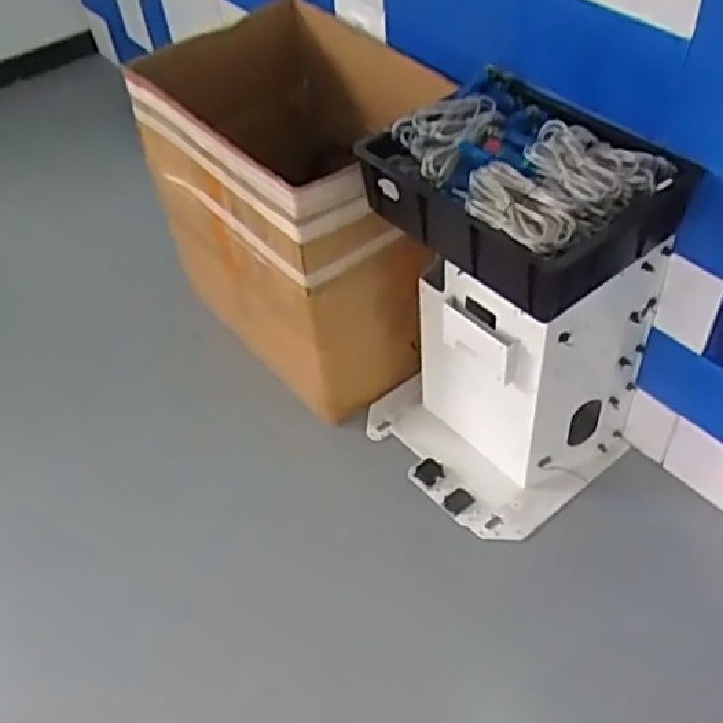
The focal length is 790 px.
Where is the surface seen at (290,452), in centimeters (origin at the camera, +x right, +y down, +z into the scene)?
(-13.0, 17.1, 146.5)

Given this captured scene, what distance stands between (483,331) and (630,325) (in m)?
0.227

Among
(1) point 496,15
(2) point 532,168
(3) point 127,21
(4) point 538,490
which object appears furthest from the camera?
(3) point 127,21

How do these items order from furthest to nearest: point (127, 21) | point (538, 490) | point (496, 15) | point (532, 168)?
point (127, 21) → point (538, 490) → point (496, 15) → point (532, 168)

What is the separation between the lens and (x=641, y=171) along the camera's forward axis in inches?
39.56

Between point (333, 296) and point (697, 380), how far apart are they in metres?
0.593

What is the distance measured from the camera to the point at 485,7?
116.8cm

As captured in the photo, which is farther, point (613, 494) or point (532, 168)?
point (613, 494)

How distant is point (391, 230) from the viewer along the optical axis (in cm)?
117.2

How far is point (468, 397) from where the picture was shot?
4.558 feet

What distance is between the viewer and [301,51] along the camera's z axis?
146.4 cm

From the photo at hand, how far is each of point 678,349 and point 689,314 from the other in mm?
78

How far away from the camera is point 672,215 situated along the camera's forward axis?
3.459 ft

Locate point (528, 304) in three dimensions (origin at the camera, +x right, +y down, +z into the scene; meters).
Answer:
(0.212, -0.072, 0.992)

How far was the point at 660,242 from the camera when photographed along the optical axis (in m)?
1.092

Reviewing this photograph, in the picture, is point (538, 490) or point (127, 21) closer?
point (538, 490)

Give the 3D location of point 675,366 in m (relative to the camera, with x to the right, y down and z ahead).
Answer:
(0.500, 0.008, 1.225)

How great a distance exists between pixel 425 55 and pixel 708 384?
73.4 centimetres

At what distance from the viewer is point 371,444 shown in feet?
4.897

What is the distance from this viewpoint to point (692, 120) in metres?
0.992

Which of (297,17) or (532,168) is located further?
(297,17)

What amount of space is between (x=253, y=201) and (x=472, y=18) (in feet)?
1.417

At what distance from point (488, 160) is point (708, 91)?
280 millimetres
